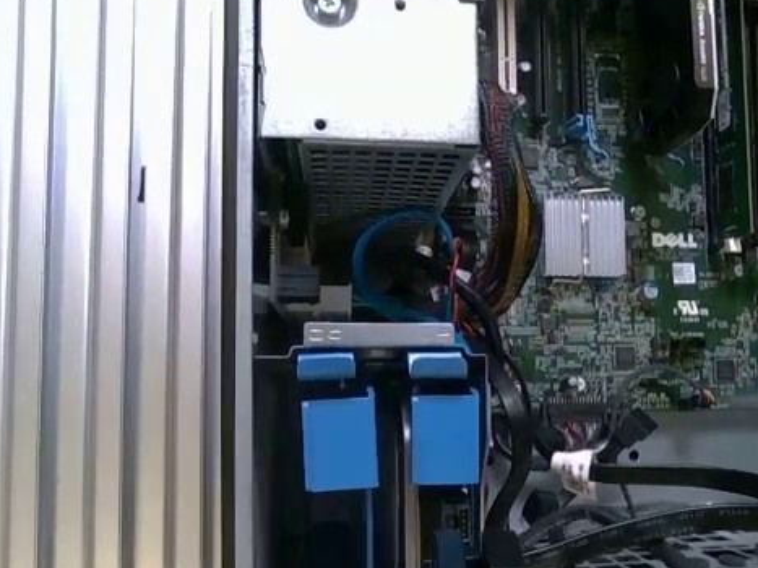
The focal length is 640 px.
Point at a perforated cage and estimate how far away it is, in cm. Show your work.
Pixel: (357, 180)
Endpoints: (307, 183), (458, 183)
Span in pixels = 458 - 307 = 151 px
True span ≈ 5.0 cm
Depth = focal length * true span / span in pixels = 640 * 5.0 / 151 = 21.2 cm
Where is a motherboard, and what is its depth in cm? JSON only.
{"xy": [729, 299], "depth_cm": 34.8}
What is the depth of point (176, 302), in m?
0.33
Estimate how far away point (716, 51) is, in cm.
27.4
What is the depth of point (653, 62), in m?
0.31
